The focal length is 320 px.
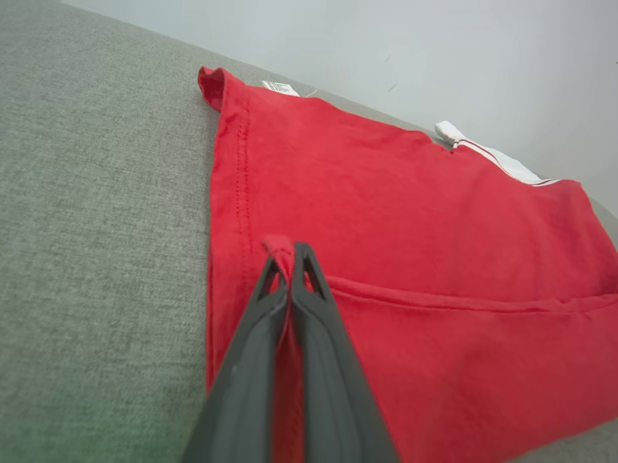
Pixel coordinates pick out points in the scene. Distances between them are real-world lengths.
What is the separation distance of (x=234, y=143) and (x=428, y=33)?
18.92 inches

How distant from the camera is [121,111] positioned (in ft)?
0.544

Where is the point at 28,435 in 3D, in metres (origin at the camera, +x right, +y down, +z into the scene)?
(-0.075, 0.054, 0.071)

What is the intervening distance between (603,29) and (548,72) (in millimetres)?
98

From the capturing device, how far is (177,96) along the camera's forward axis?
0.200 m

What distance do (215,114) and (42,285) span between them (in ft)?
0.487

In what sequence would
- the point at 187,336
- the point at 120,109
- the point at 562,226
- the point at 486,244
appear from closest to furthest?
the point at 187,336, the point at 120,109, the point at 486,244, the point at 562,226

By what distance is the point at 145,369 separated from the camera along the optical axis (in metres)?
0.092

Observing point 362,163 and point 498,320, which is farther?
point 362,163

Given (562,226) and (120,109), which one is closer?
(120,109)

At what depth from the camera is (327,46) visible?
49.6 centimetres

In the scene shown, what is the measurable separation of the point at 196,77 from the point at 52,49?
0.304ft

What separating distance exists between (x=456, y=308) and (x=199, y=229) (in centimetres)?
13.6

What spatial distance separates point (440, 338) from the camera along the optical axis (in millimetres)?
149

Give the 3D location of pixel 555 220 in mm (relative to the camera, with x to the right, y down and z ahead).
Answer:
(227, -10, 296)

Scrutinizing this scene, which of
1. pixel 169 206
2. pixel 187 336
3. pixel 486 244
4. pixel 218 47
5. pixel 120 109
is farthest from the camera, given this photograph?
pixel 218 47

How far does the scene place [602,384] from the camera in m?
0.179

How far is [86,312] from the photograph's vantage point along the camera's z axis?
0.310 ft

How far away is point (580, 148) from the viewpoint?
68.8 centimetres

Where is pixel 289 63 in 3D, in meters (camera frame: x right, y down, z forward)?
(-0.032, -0.268, 0.503)

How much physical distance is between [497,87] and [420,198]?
0.490m

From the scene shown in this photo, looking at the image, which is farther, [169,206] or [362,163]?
[362,163]

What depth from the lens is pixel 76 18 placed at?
238mm
